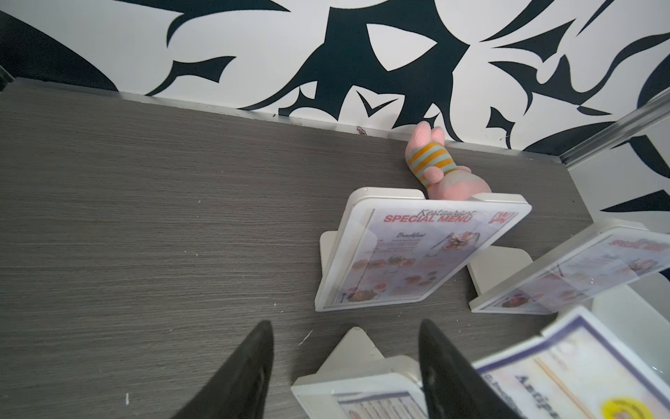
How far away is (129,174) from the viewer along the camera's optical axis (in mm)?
334

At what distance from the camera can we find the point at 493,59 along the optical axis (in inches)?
16.04

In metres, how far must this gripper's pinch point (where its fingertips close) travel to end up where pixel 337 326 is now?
0.246

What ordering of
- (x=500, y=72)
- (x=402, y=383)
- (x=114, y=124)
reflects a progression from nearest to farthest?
(x=402, y=383), (x=114, y=124), (x=500, y=72)

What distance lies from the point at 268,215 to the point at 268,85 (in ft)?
0.716

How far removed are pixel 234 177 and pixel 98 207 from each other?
16.8cm

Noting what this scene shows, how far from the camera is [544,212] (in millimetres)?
529

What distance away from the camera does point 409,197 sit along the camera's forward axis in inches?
6.77

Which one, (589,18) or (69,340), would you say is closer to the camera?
(69,340)

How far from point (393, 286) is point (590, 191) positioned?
0.699 metres

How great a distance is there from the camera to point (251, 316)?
29.6 centimetres

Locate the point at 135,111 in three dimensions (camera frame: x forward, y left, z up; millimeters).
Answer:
(376, 331, 135)

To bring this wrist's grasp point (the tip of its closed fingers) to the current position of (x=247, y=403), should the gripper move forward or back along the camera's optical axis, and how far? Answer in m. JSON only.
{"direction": "back", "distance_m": 0.018}

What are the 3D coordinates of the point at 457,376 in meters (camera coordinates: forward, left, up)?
(0.066, -0.033, -0.046)

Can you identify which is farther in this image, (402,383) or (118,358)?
(118,358)

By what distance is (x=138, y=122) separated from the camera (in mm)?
370

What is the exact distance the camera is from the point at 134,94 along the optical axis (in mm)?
392

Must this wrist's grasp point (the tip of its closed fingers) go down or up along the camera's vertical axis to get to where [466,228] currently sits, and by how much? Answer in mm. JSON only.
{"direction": "up", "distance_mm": 26}

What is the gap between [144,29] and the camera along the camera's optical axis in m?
0.318

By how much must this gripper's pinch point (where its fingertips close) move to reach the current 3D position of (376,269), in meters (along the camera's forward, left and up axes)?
(0.150, -0.036, -0.016)

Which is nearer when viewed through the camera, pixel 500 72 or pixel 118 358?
pixel 118 358

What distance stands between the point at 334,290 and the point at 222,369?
0.201m

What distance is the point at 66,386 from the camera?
0.233 metres

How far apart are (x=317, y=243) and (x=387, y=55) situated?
1.013 feet

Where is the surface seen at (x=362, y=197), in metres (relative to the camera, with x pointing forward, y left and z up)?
(0.162, -0.015, 0.003)

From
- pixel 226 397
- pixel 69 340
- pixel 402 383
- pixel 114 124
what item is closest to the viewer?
pixel 226 397

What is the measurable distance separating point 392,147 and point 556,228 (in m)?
0.405
